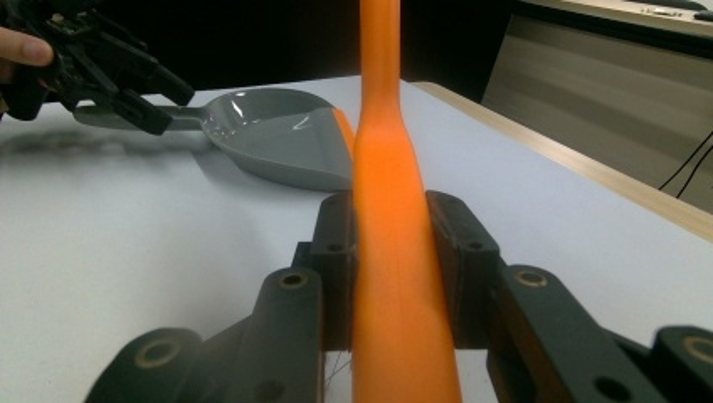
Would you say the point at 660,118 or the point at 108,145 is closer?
the point at 108,145

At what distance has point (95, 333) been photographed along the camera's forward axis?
0.187 m

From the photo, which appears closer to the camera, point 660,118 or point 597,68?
point 660,118

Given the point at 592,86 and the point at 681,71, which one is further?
the point at 592,86

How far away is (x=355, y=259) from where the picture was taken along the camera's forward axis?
0.079 meters

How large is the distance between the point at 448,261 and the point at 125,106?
1.006 feet

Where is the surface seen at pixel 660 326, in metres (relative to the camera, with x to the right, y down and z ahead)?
(0.187, 0.078, 0.223)

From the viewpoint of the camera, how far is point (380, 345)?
2.81 inches

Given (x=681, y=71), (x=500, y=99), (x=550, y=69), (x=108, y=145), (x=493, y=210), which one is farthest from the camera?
(x=500, y=99)

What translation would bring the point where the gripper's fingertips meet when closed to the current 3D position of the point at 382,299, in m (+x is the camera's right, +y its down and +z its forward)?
(-0.003, 0.014, -0.035)

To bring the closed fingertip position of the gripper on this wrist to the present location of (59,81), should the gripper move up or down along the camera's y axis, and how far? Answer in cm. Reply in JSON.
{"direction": "up", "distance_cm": 9.5}

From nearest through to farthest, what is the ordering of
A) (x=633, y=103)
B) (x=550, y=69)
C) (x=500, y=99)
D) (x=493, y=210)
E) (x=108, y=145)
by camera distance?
(x=493, y=210) < (x=108, y=145) < (x=633, y=103) < (x=550, y=69) < (x=500, y=99)

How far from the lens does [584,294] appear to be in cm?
23.9

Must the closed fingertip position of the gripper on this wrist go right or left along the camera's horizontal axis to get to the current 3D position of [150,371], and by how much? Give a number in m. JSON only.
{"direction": "left", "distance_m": 0.039}

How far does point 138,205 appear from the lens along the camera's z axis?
0.275 m

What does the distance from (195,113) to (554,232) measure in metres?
0.333

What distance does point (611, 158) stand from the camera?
127.8 cm

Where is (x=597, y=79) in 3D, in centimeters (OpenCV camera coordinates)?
(83.0, -41.6, 124.5)

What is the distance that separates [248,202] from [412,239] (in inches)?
8.90

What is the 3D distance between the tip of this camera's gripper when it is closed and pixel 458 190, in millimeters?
234

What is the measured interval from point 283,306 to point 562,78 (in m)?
1.557

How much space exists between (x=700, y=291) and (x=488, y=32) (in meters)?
1.171

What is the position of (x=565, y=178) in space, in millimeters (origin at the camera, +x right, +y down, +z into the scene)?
(211, -22, 366)

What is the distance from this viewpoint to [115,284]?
21.3 centimetres

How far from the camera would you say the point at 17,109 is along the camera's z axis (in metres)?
0.299

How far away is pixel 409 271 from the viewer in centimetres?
8.1
